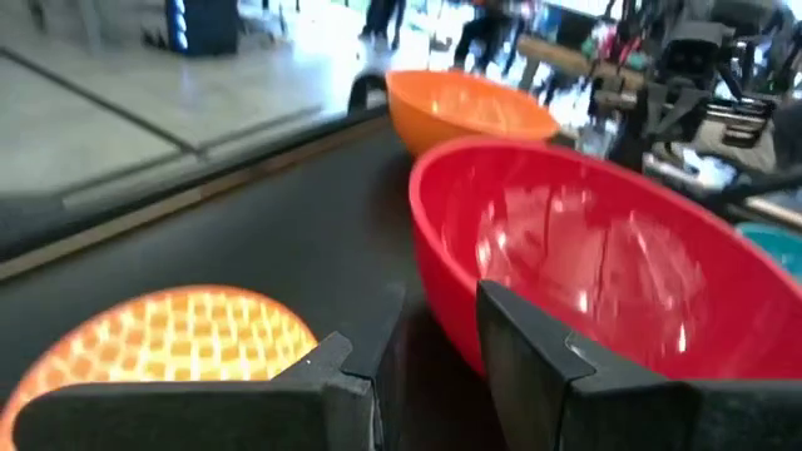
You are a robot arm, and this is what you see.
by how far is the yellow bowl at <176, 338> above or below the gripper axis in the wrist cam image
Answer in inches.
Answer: 2.8 in down.
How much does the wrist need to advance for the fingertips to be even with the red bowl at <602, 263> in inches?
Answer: 8.0 in.
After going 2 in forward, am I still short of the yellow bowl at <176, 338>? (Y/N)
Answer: Y.
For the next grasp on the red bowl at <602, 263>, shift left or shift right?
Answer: Right.
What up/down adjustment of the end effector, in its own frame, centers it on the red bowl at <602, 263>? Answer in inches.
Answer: 3.2 in down.
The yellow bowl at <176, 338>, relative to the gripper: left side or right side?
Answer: Left.
